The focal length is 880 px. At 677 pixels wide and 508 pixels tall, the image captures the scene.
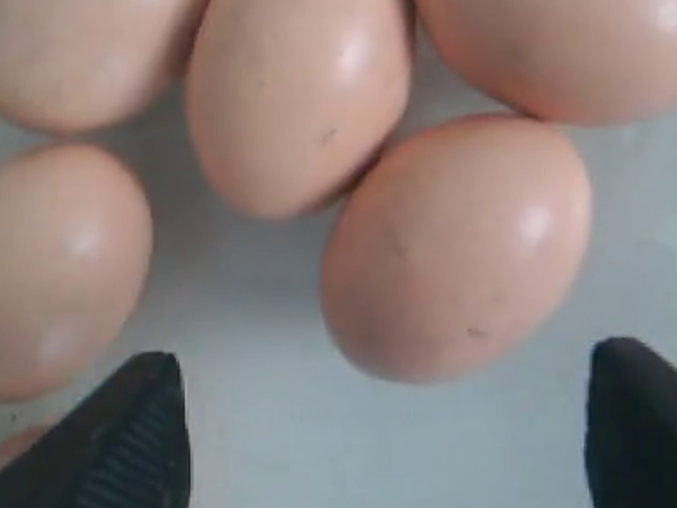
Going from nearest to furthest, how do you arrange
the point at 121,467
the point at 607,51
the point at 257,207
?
the point at 121,467, the point at 607,51, the point at 257,207

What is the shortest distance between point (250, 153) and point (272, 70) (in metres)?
0.016

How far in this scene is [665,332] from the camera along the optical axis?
0.632 feet

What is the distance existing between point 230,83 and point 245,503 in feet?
0.353

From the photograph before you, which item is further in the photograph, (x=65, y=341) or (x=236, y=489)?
(x=236, y=489)

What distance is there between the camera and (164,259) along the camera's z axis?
21.2 centimetres

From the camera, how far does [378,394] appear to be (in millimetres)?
207

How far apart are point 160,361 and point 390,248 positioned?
0.051m

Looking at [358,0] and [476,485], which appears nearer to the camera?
[358,0]

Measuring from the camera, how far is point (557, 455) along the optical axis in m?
0.201

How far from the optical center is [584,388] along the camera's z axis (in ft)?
0.649

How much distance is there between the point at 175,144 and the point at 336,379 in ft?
0.218

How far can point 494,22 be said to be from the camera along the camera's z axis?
143mm

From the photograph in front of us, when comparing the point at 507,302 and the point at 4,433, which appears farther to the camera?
the point at 4,433

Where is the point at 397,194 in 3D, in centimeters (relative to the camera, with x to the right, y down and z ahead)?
(1.0, -1.0, 15.3)

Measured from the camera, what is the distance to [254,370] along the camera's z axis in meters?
0.212

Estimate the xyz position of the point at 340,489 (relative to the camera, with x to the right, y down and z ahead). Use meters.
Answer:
(0.001, 0.054, 0.211)

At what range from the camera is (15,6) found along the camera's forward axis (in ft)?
0.528

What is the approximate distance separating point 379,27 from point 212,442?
0.362ft

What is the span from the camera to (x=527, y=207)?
14.7 cm

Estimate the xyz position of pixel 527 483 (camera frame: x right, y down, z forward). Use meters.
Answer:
(0.042, 0.051, 0.203)

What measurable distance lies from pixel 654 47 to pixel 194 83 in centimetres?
8.0

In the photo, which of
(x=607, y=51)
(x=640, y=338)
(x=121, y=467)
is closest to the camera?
(x=121, y=467)
